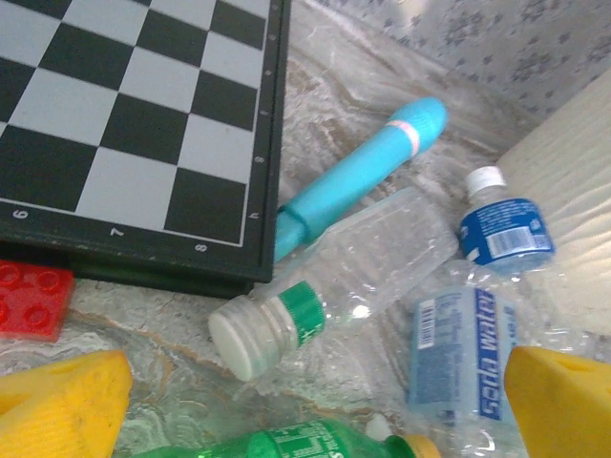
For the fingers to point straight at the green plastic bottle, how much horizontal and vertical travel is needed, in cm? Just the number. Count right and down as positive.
(0.3, 7.9)
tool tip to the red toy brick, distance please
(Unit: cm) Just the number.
15.1
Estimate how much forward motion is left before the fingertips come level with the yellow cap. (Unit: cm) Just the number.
6.0
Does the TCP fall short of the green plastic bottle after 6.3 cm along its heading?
no
